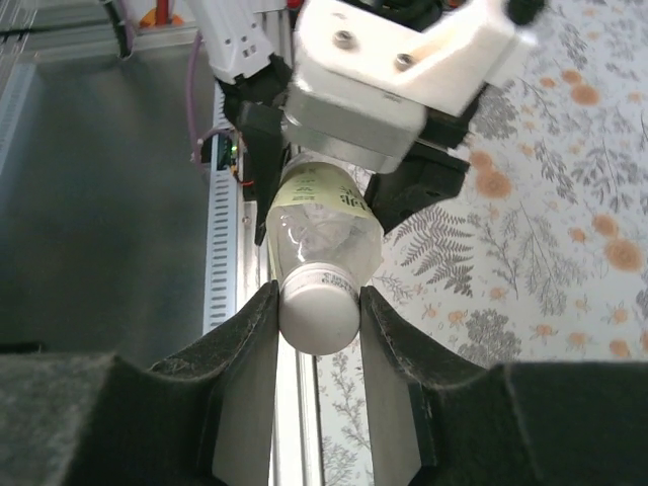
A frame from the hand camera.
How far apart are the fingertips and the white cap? 27 millimetres
